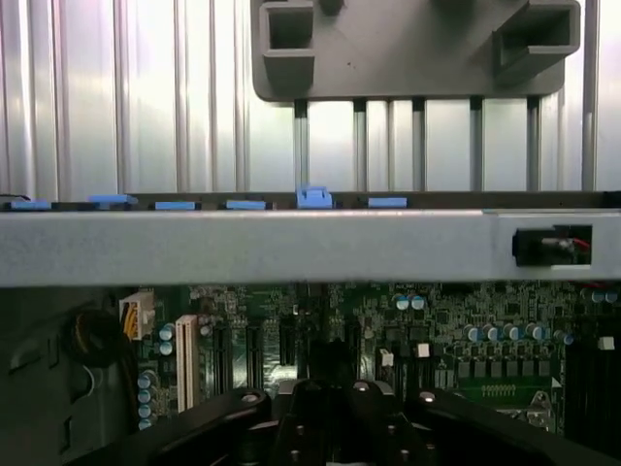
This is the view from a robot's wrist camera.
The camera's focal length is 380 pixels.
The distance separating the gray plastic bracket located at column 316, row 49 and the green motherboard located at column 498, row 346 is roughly 22.4 cm.
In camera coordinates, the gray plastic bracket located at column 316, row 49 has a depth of 24.7 cm.
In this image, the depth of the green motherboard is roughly 24.3 cm.
